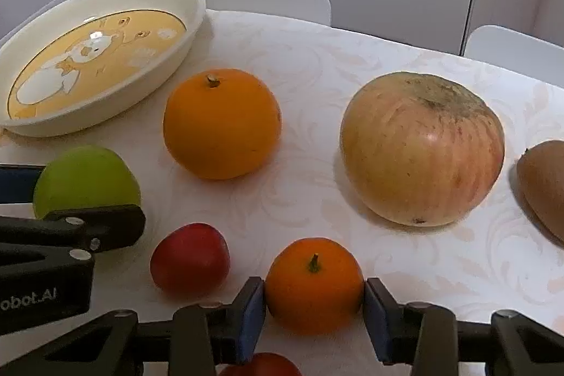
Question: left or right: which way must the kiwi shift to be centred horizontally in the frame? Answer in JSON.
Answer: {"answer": "left"}

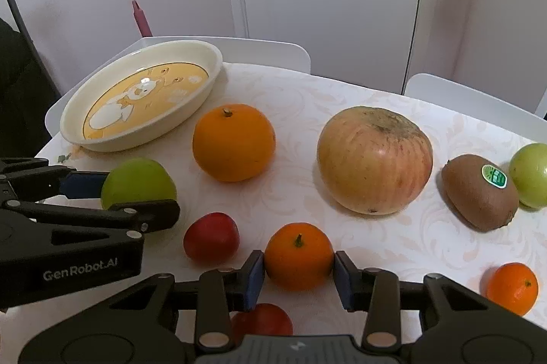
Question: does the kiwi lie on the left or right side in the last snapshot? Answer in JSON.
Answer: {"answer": "right"}

